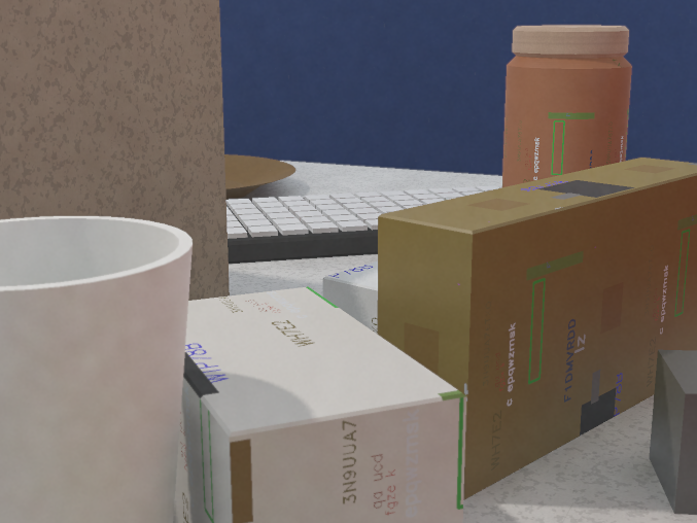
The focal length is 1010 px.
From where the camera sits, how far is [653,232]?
14.76 inches

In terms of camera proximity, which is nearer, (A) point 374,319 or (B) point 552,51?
(A) point 374,319

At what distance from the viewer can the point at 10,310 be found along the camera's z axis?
0.20m

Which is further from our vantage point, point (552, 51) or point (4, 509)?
point (552, 51)

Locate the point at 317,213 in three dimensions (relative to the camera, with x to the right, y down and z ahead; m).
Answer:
(-0.021, -0.032, 0.668)

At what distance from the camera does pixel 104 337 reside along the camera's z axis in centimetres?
20.5

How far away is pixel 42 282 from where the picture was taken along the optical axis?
0.854 feet

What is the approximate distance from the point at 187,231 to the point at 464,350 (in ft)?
0.56

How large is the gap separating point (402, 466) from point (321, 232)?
0.39 meters

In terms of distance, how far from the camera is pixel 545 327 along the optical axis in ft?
1.09

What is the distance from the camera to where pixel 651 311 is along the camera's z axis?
0.39 meters

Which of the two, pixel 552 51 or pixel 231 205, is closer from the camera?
pixel 552 51

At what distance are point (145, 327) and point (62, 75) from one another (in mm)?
174

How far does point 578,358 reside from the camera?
351mm

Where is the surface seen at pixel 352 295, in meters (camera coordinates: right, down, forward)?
(0.002, 0.014, 0.416)

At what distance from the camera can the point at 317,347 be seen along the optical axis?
11.14 inches
